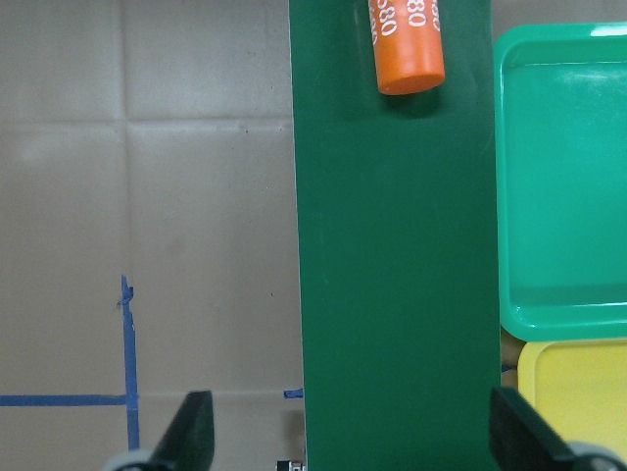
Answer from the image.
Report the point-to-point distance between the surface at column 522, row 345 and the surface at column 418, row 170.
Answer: 197 millimetres
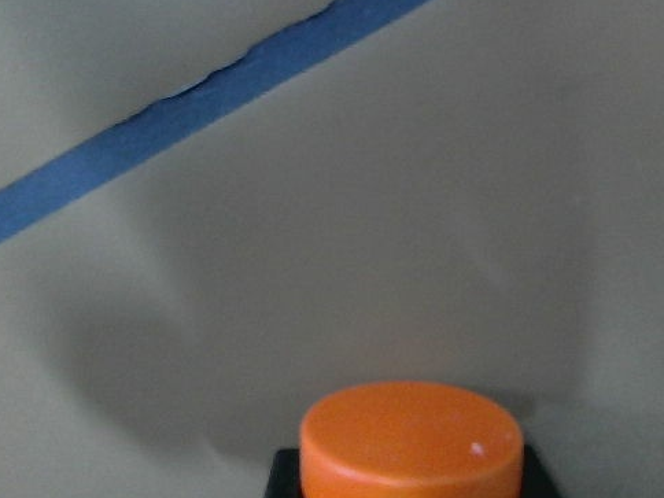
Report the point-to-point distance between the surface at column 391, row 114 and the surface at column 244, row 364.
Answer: 69 millimetres
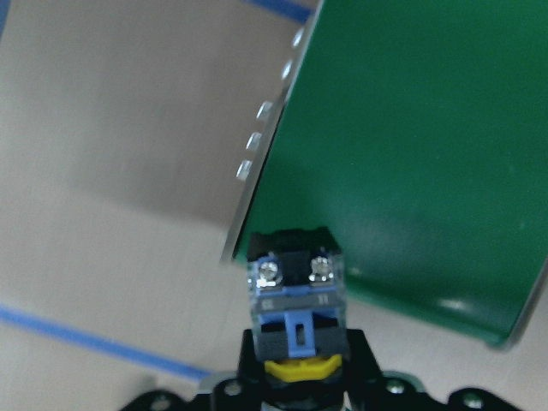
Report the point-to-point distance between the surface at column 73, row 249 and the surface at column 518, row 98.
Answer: 271 millimetres
